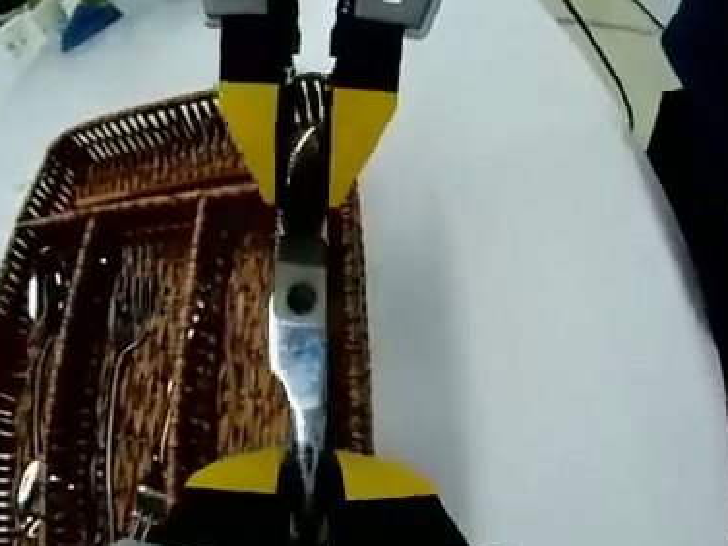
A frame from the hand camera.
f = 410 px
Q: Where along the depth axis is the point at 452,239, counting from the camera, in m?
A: approx. 0.245 m
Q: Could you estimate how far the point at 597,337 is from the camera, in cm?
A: approx. 21.1 cm
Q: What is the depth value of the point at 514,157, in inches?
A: approx. 10.8 in
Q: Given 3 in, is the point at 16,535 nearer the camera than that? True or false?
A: false
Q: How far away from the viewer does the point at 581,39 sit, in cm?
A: approx. 138.6 cm
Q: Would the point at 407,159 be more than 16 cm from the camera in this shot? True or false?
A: true
